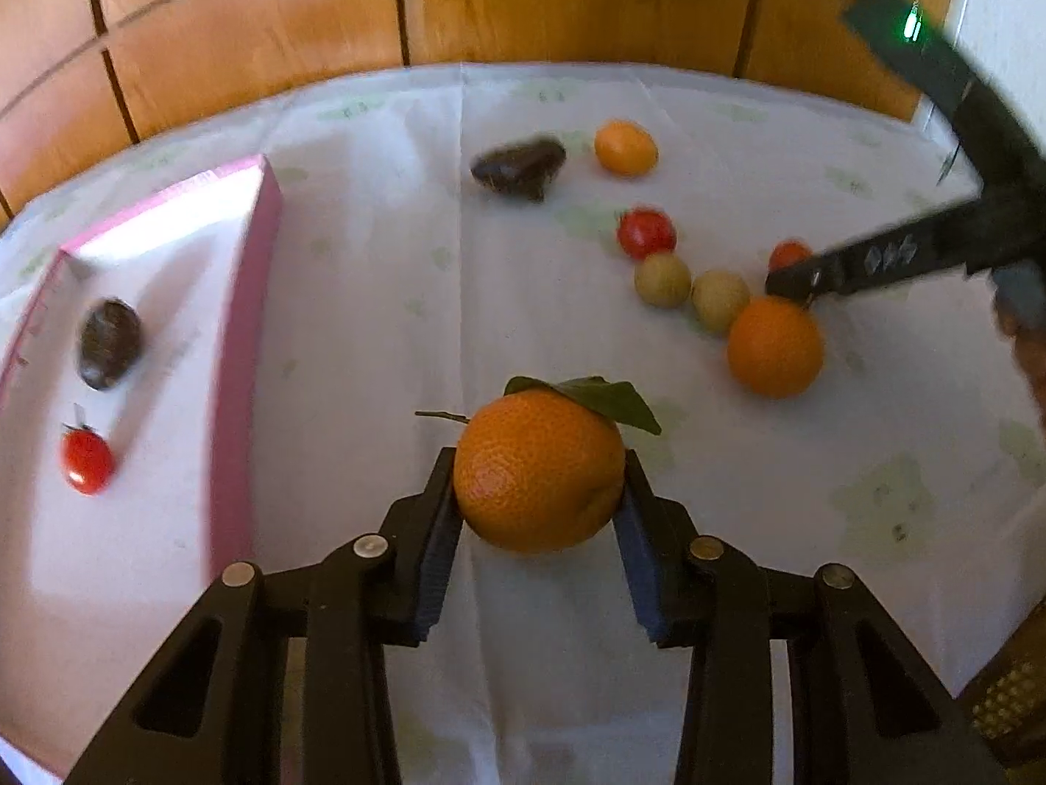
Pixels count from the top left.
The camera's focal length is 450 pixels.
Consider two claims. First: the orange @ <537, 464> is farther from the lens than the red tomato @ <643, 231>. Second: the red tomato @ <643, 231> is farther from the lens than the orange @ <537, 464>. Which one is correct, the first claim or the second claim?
the second claim
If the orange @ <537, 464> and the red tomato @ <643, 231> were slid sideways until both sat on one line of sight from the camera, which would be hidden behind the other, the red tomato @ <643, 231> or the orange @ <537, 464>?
the red tomato
